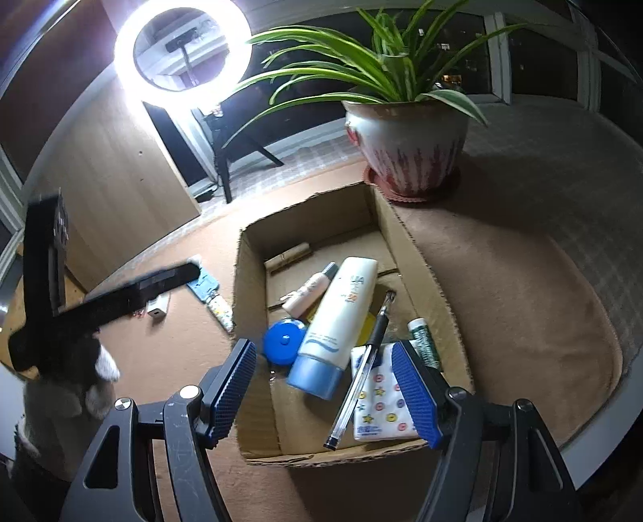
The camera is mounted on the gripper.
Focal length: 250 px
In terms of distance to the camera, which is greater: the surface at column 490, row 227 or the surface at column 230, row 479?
The surface at column 490, row 227.
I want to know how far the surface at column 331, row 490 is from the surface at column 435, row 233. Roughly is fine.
298 mm.
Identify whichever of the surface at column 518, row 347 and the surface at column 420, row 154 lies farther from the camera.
The surface at column 420, row 154.
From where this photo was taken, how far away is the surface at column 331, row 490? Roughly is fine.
156 mm.
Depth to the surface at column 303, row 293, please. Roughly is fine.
256 mm.
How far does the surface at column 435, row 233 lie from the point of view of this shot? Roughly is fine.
276 mm.
